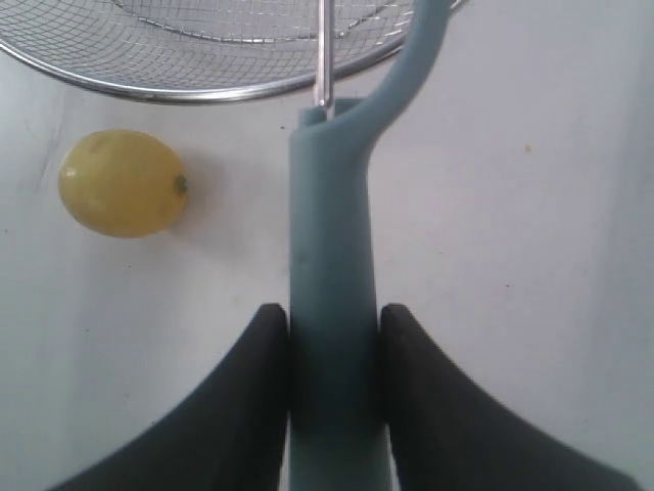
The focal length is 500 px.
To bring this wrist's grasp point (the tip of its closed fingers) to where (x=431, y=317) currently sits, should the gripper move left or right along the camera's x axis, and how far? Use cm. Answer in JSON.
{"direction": "right", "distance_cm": 5.0}

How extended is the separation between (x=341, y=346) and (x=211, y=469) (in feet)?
0.15

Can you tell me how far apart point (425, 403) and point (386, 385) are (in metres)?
0.03

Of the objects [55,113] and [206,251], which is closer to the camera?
[206,251]

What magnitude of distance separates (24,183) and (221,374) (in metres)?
0.30

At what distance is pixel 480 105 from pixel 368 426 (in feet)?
0.59

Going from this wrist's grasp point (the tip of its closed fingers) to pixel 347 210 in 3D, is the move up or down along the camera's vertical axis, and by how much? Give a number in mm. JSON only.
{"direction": "up", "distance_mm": 37}

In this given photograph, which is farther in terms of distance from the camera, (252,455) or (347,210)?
(347,210)

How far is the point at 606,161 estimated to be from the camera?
0.22 m

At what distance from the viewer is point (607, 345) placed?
221 millimetres

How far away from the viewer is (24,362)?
328mm

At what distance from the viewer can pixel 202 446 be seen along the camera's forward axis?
0.220 ft

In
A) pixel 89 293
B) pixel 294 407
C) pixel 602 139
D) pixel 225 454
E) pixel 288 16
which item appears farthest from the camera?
pixel 89 293

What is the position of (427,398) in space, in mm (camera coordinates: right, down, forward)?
(16, 27, 77)

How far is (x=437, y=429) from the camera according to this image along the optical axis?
69mm

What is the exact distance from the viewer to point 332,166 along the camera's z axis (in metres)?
0.11

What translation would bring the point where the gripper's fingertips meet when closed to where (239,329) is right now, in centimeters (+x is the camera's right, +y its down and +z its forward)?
(-4.9, 2.6, 16.0)

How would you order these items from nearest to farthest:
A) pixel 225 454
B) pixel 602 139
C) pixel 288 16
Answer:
pixel 225 454 → pixel 602 139 → pixel 288 16

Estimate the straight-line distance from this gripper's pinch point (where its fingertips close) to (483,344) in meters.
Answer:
0.14

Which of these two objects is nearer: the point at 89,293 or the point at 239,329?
the point at 239,329

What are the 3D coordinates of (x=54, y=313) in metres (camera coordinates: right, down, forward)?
(-0.171, 0.057, 0.321)

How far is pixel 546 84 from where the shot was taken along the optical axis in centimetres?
23.1

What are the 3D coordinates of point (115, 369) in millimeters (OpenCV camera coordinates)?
(-126, 88, 306)

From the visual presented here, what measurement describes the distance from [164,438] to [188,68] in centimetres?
25.1

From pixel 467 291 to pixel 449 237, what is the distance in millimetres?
27

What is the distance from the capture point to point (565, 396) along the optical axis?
0.23 metres

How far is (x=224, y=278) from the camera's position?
283mm
